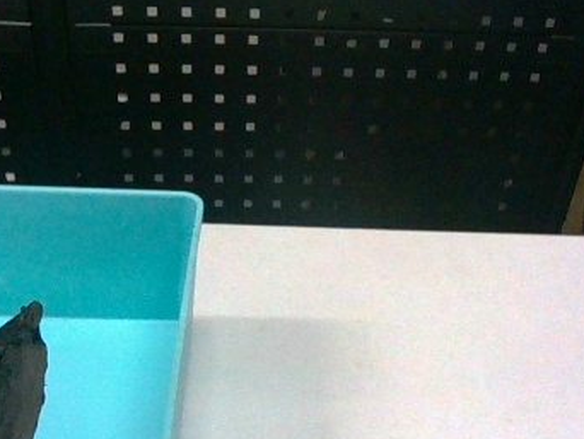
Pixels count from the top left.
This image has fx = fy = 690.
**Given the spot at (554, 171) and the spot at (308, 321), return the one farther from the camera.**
The spot at (554, 171).

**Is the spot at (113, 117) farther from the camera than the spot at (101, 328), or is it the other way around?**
The spot at (113, 117).

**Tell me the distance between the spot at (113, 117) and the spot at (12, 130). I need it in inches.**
~4.9 inches.

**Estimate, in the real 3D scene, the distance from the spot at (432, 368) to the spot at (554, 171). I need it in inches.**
~20.9 inches.

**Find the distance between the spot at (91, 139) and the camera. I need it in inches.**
~32.1 inches.

